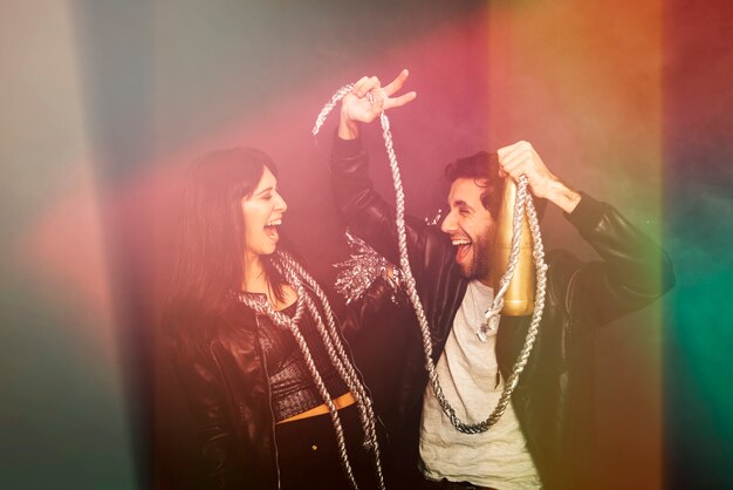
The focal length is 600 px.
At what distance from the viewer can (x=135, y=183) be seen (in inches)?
84.7

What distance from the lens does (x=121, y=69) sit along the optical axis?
215 cm

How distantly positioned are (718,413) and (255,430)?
1716mm

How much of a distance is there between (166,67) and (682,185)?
1.94 metres

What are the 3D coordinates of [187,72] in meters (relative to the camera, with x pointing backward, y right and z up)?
(-2.18, -0.64, 0.62)

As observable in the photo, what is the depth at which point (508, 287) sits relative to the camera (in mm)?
2125

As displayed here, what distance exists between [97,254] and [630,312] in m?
1.94

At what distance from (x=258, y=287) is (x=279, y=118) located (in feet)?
2.04

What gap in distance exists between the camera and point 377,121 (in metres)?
2.25

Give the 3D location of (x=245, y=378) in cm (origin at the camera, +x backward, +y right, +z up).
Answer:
(-206, -41, -45)

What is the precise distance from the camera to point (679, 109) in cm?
225

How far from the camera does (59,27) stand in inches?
83.4

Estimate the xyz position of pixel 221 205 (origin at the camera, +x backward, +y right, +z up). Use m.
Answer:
(-2.09, -0.50, 0.14)

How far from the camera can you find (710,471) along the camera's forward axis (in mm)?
2285

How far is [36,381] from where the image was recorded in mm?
2156

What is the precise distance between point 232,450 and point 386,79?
1.46 metres

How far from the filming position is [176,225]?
2.14 meters

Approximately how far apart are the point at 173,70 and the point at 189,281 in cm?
76
